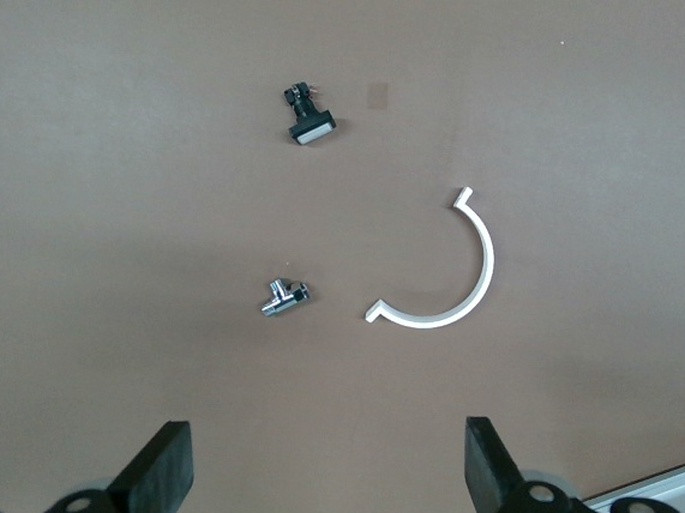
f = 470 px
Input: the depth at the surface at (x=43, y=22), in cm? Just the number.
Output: 55.2
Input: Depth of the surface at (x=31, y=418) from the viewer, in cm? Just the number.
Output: 62.2
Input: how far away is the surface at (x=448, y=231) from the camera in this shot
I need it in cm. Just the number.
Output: 54.7
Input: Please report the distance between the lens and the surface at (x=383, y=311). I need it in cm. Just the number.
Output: 55.0
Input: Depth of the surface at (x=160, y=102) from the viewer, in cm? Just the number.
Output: 55.3
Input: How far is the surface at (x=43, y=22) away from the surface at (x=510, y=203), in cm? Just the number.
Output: 58.6
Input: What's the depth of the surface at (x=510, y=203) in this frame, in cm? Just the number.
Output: 53.7
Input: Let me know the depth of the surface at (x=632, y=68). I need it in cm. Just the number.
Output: 50.5
